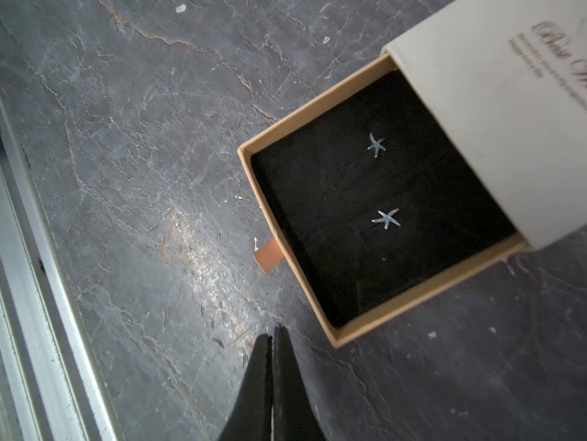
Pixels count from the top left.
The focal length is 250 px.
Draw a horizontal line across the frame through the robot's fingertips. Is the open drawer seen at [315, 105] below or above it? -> Above.
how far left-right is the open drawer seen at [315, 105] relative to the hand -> 2.1 cm to the right.
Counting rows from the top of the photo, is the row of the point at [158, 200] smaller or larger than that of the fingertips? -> Smaller.
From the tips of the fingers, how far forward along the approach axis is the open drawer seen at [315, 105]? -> 6.5 cm.
